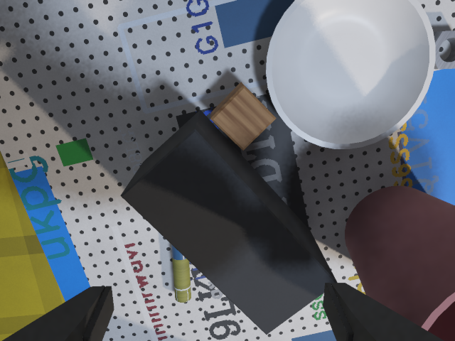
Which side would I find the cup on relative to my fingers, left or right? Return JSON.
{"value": "right"}
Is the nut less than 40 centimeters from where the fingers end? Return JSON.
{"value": true}
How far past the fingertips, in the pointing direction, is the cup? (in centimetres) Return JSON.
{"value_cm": 0.9}
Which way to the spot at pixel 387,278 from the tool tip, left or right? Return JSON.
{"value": "right"}
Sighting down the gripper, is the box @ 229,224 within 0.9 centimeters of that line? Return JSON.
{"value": false}
